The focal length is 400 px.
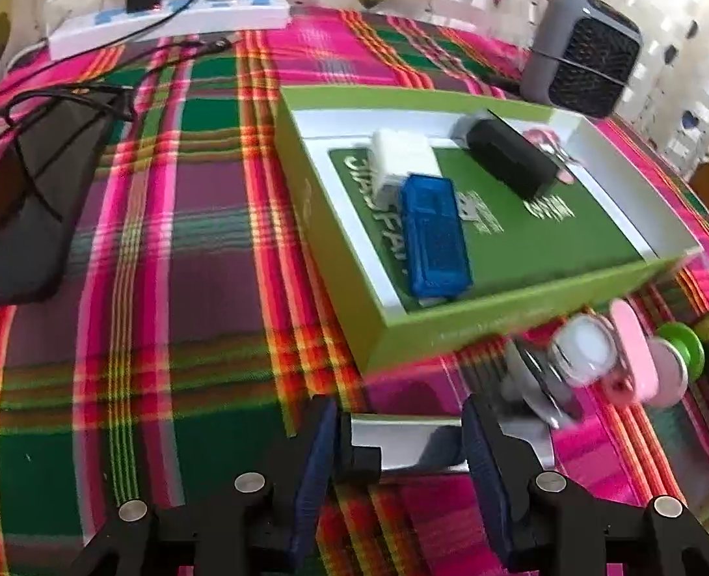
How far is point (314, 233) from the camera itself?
0.156 metres

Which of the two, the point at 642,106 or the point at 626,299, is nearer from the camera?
the point at 626,299

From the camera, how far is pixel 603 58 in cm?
27.3

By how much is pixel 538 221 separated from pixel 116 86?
0.273 meters

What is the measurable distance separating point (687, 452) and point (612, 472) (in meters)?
0.061

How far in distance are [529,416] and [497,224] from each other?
110mm

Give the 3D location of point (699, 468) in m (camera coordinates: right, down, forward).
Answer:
(0.172, 0.091, 0.130)

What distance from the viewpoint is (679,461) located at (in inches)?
5.20

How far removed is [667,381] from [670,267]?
0.296 ft

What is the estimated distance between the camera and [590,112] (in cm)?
31.9

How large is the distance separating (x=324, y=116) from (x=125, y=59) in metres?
0.222

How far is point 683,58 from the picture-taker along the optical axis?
0.556 m

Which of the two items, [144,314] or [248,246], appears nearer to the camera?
[144,314]

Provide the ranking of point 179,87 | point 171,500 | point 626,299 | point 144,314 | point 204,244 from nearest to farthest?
point 171,500 → point 144,314 → point 204,244 → point 626,299 → point 179,87

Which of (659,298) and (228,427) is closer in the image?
(228,427)

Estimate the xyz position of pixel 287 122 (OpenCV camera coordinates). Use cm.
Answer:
(-3.2, -7.6, 17.3)

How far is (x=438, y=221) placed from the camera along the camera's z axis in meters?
0.158

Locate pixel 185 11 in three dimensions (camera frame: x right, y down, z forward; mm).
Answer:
(-171, -266, 295)

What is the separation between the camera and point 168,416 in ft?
0.381

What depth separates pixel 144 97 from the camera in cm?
22.7

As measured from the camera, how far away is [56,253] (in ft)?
0.440

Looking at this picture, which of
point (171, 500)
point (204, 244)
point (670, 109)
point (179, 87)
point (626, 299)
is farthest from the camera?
point (670, 109)

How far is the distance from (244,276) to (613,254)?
0.700 feet
